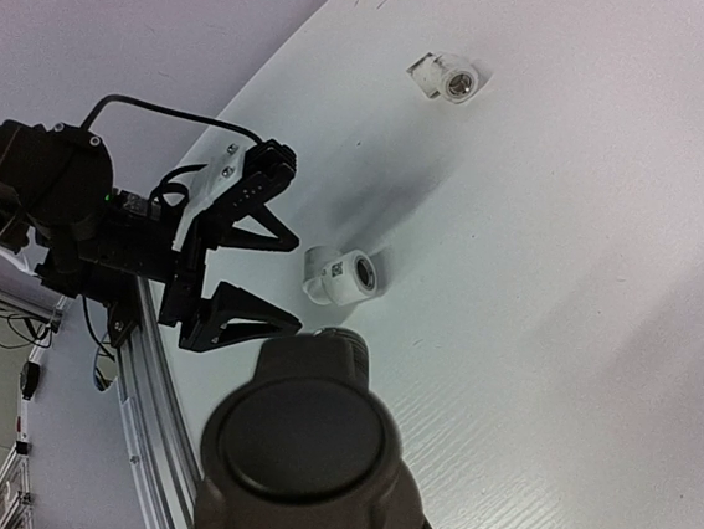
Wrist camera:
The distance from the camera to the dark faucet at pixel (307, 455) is 5.3 centimeters.
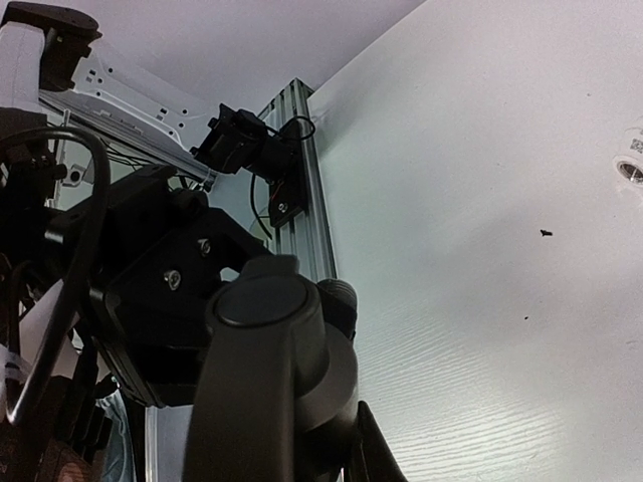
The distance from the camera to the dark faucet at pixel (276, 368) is 4.9 centimeters.
